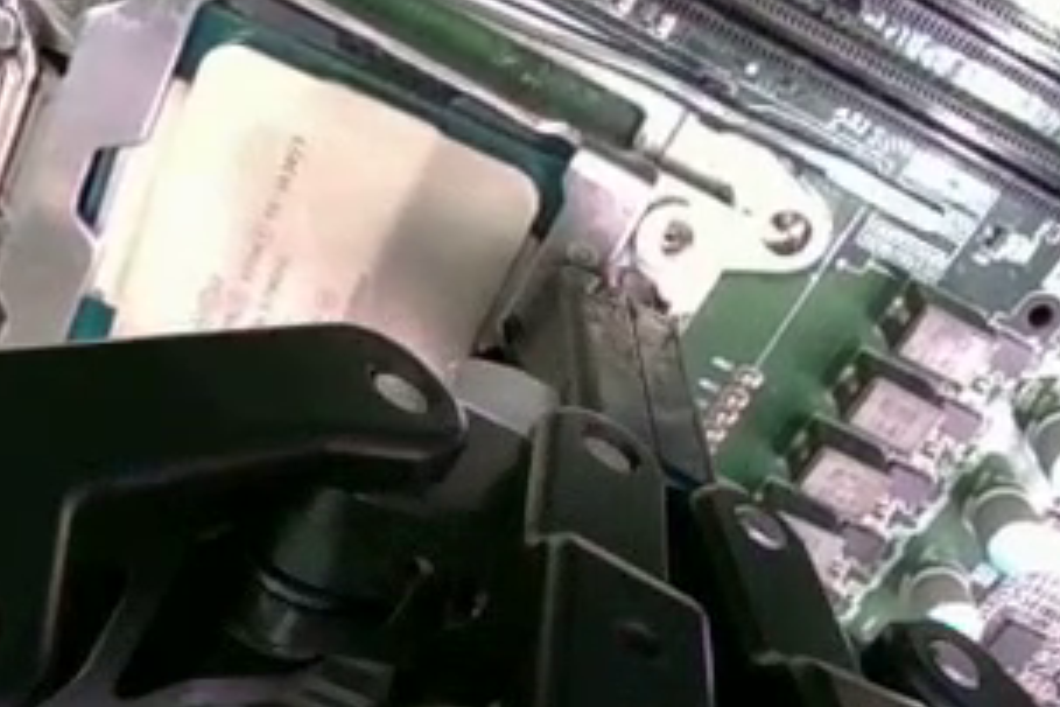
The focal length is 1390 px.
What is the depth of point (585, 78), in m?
0.149
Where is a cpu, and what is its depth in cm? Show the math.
Pixel: (306, 229)
Endpoints: (123, 167), (487, 312)
Span in pixels = sqrt((487 - 123)^2 + (312 - 167)^2) = 392 px
True span ≈ 4.3 cm
Distance from the camera = focal length * true span / span in pixels = 1390 * 4.3 / 392 = 15.2 cm
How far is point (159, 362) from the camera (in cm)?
10.4
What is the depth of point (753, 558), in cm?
12.2
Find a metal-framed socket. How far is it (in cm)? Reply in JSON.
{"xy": [47, 75], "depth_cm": 14.7}
